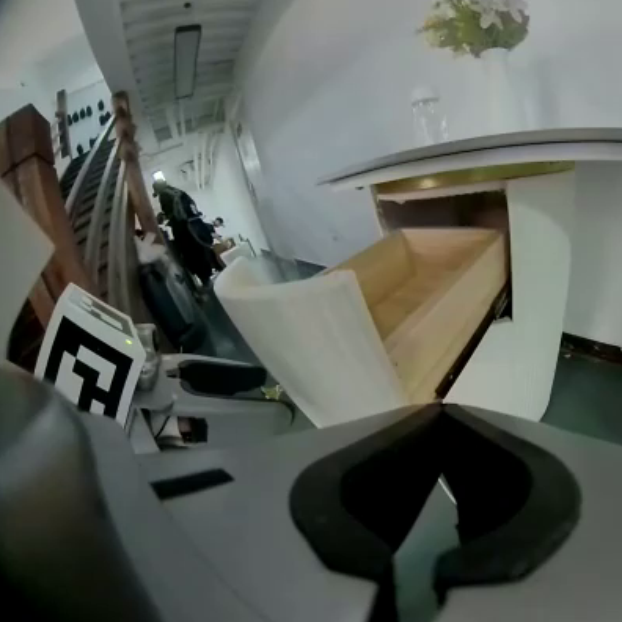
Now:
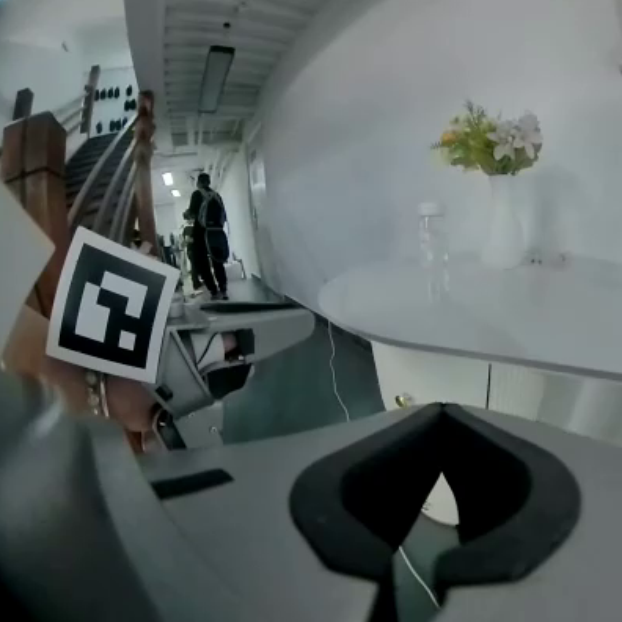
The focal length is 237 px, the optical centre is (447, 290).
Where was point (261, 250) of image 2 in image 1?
[266, 224]
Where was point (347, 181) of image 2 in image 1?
[338, 120]
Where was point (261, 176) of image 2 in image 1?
[252, 150]
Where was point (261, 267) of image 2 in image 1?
[269, 240]
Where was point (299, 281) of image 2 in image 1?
[308, 243]
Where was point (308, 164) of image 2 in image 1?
[295, 116]
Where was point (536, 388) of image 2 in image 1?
[562, 251]
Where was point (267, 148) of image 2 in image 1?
[252, 115]
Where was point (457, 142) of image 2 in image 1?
[442, 24]
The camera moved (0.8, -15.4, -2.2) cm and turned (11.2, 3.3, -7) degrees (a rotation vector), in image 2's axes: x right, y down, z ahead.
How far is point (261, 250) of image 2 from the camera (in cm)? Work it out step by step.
Same point in image 1: (266, 224)
Lens distortion: too large to triangulate
Depth ≈ 260.5 cm
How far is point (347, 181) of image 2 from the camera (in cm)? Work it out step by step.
Same point in image 1: (338, 120)
Lens distortion: too large to triangulate
Depth ≈ 120.1 cm
